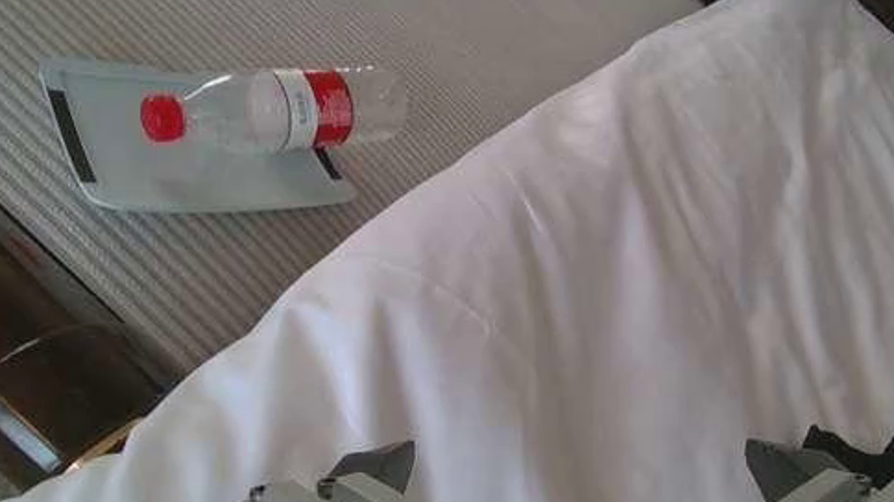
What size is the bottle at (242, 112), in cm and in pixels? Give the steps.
Physical span ≈ 20.8 cm
Opposite edges: (141, 116), (405, 107)
Span in pixels = √((405 − 141)² + (116 − 107)²) = 264 px
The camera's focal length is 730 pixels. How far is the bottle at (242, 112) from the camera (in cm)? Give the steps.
Distance = focal length × physical span ÷ span in pixels = 730 × 20.8 ÷ 264 = 57.5 cm
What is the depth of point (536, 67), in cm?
93.2
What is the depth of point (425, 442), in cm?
28.5
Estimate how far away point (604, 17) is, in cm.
115.8
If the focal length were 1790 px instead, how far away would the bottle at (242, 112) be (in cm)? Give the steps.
Distance = focal length × physical span ÷ span in pixels = 1790 × 20.8 ÷ 264 = 141.0 cm
